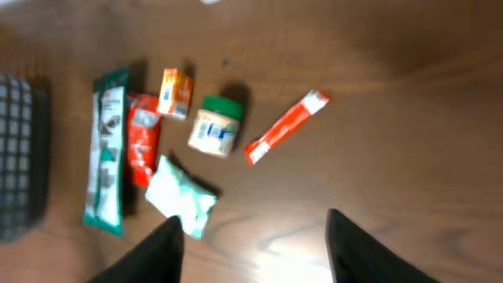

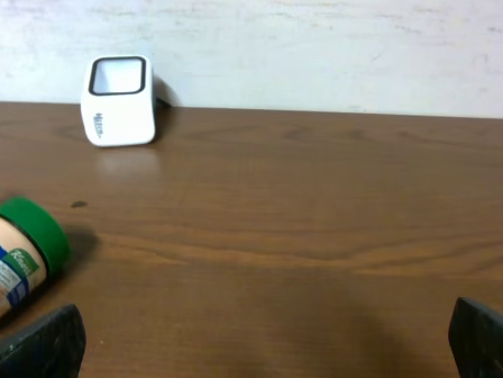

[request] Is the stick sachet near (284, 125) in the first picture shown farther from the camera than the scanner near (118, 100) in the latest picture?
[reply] no
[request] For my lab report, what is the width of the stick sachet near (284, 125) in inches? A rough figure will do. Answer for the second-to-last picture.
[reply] 1
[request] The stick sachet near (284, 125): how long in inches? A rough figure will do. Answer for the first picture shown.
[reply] 6
